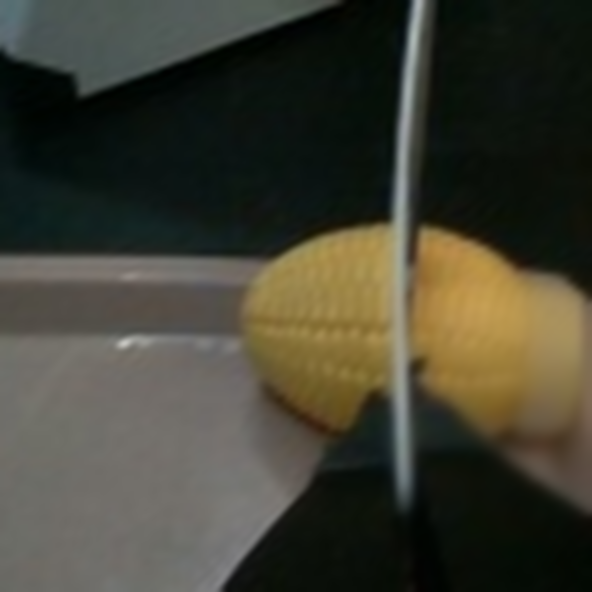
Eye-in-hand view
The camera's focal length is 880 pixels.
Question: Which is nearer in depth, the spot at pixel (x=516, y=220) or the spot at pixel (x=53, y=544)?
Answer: the spot at pixel (x=53, y=544)

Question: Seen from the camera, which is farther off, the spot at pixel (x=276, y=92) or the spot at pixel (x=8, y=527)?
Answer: the spot at pixel (x=276, y=92)

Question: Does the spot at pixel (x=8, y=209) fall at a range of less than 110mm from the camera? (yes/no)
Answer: no

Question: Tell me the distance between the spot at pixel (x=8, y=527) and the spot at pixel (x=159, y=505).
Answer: around 30mm

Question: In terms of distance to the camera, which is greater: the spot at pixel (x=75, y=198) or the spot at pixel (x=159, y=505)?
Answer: the spot at pixel (x=75, y=198)

